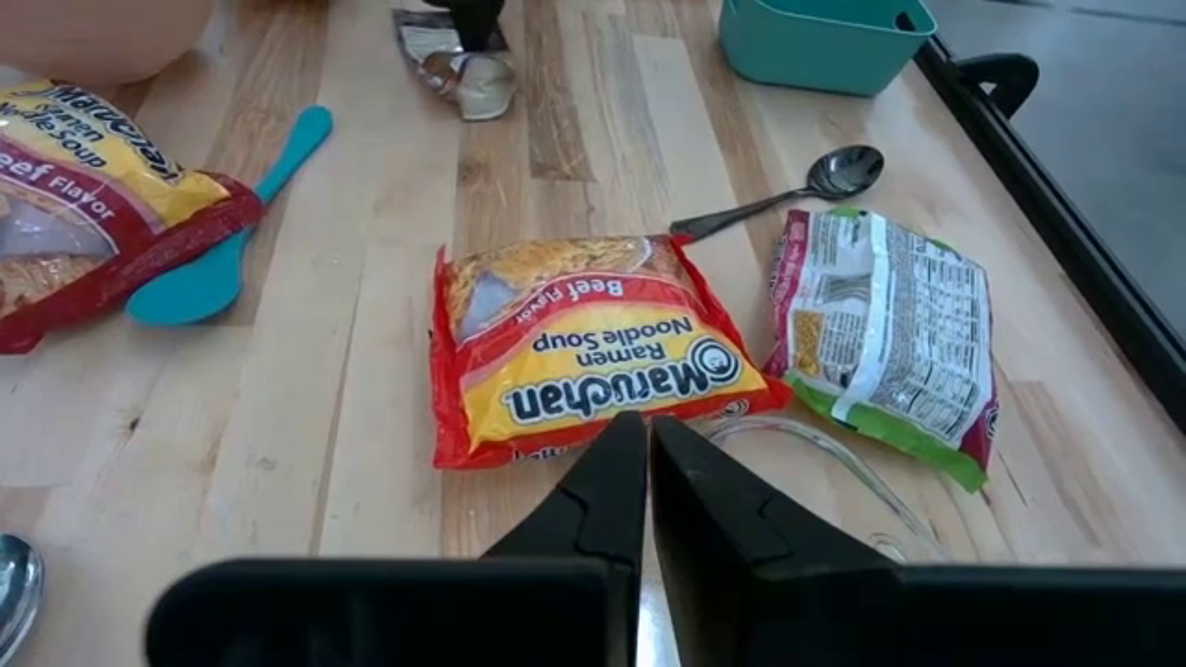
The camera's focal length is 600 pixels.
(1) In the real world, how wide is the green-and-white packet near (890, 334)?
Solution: 118 millimeters.
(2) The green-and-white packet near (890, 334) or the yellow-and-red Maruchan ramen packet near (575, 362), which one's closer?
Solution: The yellow-and-red Maruchan ramen packet.
